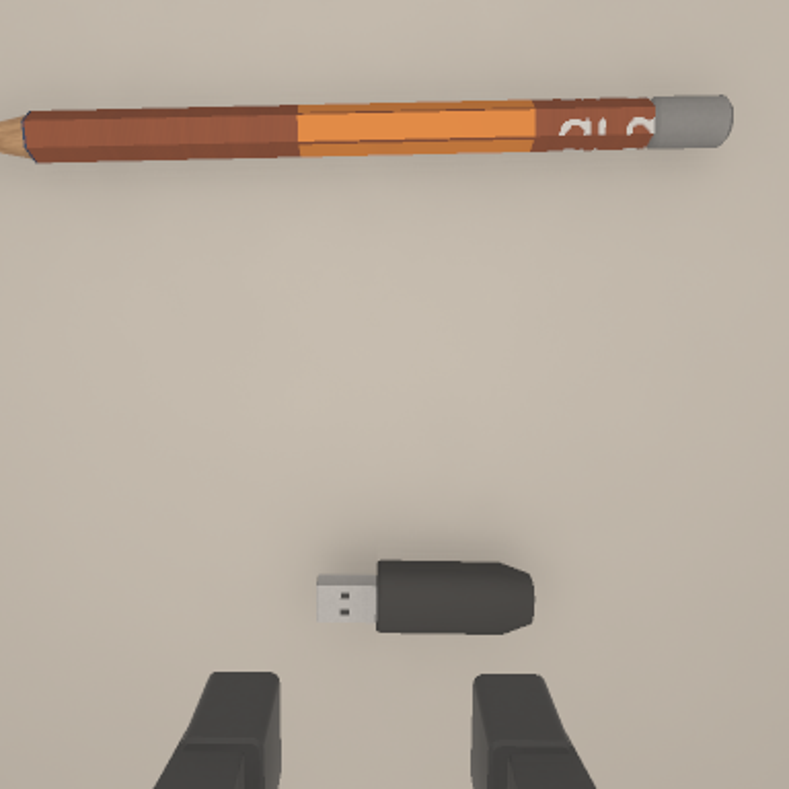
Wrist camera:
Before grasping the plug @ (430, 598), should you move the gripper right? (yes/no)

yes

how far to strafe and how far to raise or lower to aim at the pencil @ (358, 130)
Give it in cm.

0.3 cm left, 8.9 cm up

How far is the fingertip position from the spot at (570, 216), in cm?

9.5 cm

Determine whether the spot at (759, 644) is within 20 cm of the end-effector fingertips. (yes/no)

yes

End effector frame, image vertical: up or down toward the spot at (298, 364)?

up

